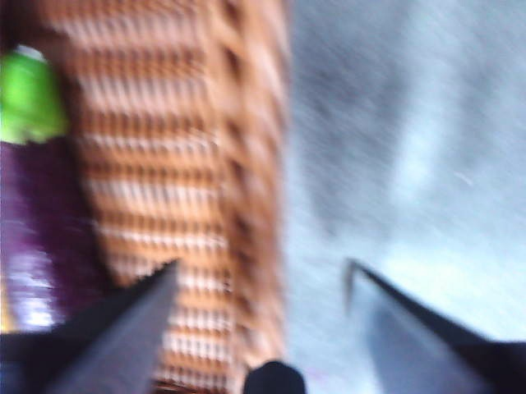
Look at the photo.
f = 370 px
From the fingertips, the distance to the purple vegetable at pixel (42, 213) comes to 8.7 cm.
